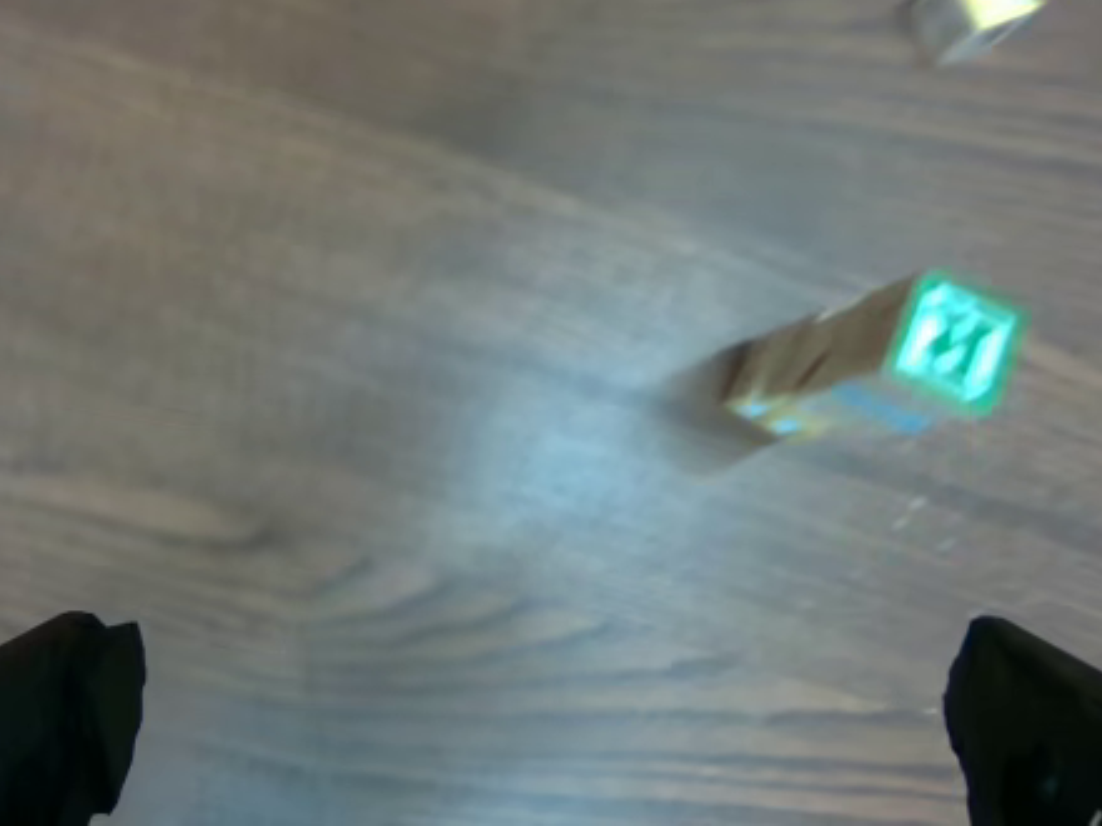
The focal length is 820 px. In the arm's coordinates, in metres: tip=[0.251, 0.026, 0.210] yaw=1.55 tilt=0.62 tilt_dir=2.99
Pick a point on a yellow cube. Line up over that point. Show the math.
Yellow cube: at (980, 1)
Going straight down, the gripper lands at: (456, 554)
Error right in the picture ≈ 0.206 m
Error up in the picture ≈ 0.223 m
Picture right, in the arm's axes = (cos(yaw), sin(yaw)) = (cos(1.55), sin(1.55)) = (0.021, 1.000)
Picture up, in the arm's axes = (-sin(yaw), cos(yaw)) = (-1.000, 0.021)
Move = error right × picture right + error up × picture up = 0.206 × (0.021, 1.000) + 0.223 × (-1.000, 0.021) = (-0.219, 0.211) m
Goal = tip + move = (0.251, 0.026) + (-0.219, 0.211) = (0.032, 0.237) m
Length of the move = √((-0.219)² + 0.211²) = 0.304 m
Lined up before moving (within 0.02 m)? 0.304 ≥ 0.02, so no
